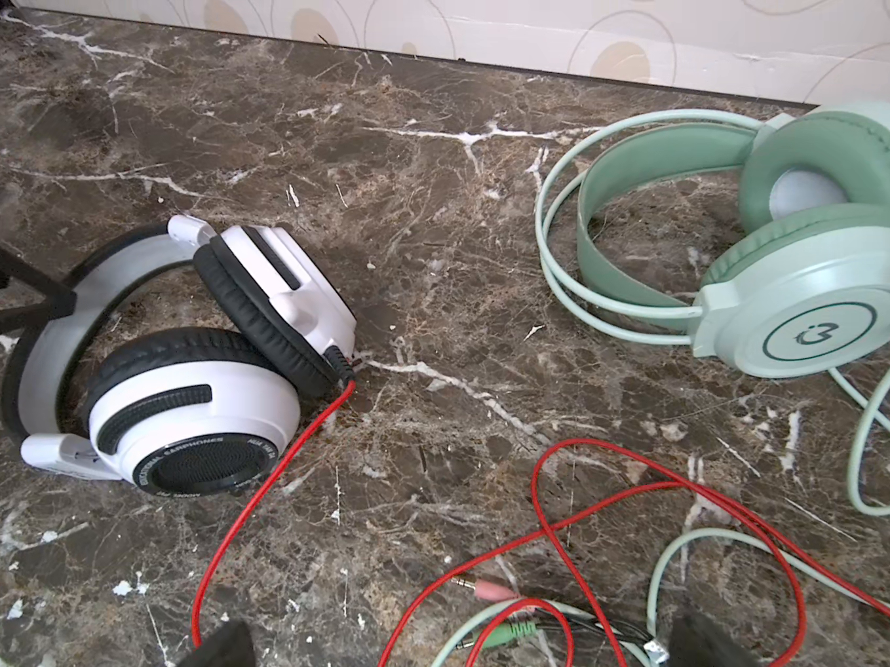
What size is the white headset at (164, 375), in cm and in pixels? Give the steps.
Real span ~ 18.0 cm
Edges: (78, 476), (287, 234)
Span in pixels = sqrt((287 - 78)**2 + (476 - 234)**2) = 320 px
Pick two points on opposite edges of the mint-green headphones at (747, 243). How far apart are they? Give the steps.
Real span ~ 17.8 cm
Edges: (742, 116), (753, 375)
Span in pixels = sqrt((753 - 742)**2 + (375 - 116)**2) = 259 px
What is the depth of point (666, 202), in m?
0.353
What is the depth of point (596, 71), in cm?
44.2
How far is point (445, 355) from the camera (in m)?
0.309
